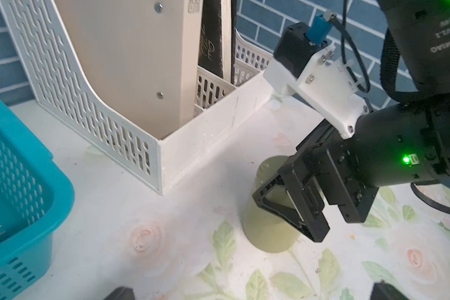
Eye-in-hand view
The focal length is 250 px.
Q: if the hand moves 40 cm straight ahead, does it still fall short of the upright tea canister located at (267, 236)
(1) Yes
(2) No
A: 2
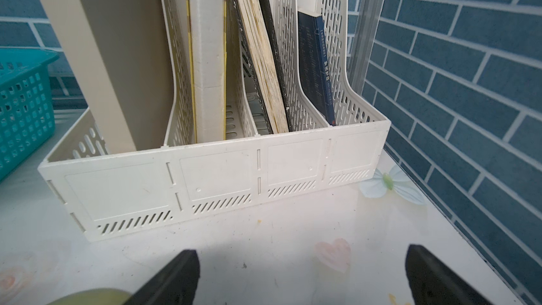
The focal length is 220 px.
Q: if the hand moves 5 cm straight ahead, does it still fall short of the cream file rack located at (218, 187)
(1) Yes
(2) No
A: 1
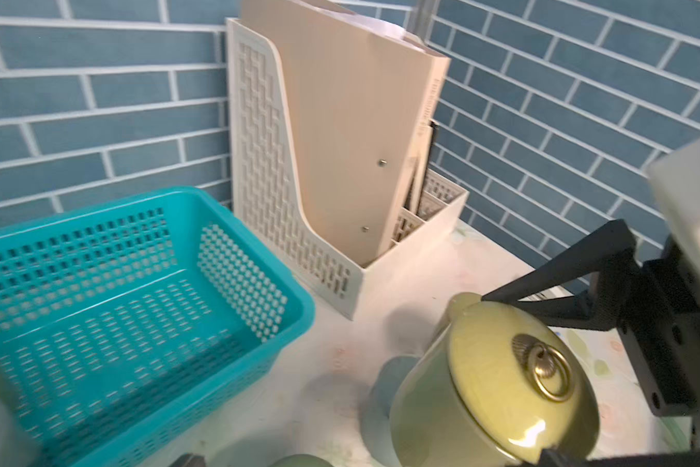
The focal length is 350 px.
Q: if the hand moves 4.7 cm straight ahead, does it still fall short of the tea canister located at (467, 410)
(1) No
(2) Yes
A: 1
